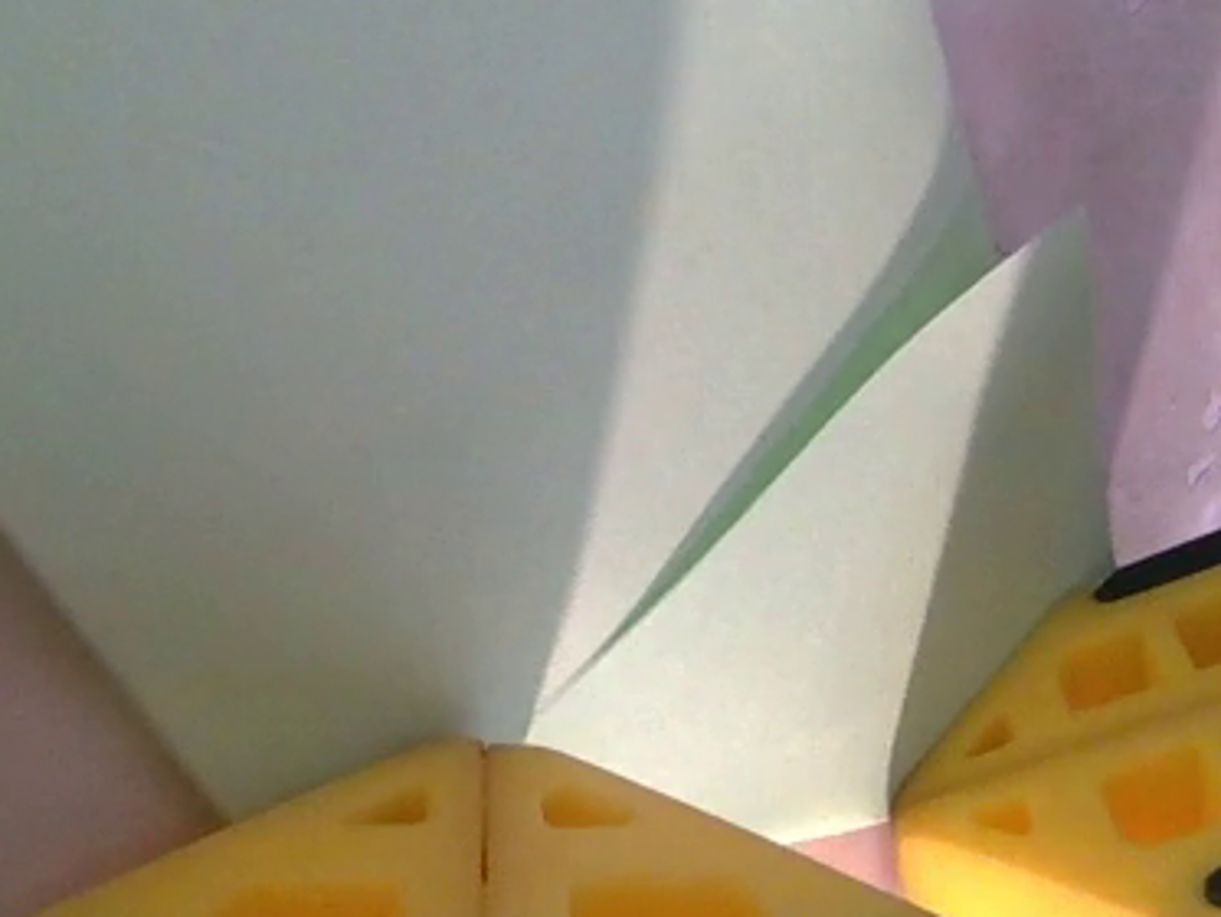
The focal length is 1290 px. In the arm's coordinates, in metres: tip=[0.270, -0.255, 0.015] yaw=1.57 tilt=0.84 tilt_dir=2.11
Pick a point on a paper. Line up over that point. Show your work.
Paper: pixel (302, 21)
Spot straight below the gripper: (456, 799)
Offset right in the image: about -0.015 m
Offset up in the image: about 0.055 m
Image right, in the arm's axes = (cos(yaw), sin(yaw)) = (cos(1.57), sin(1.57)) = (0.001, 1.000)
Image up, in the arm's axes = (-sin(yaw), cos(yaw)) = (-1.000, 0.001)
Move = offset right * image right + offset up * image up = -0.015 * (0.001, 1.000) + 0.055 * (-1.000, 0.001) = (-0.055, -0.015) m
Target = tip + move = (0.270, -0.255) + (-0.055, -0.015) = (0.215, -0.270) m
Length of the move = sqrt((-0.055)^2 + (-0.015)^2) = 0.057 m
Lined up already (within 0.02 m)? 0.057 >= 0.02, so no
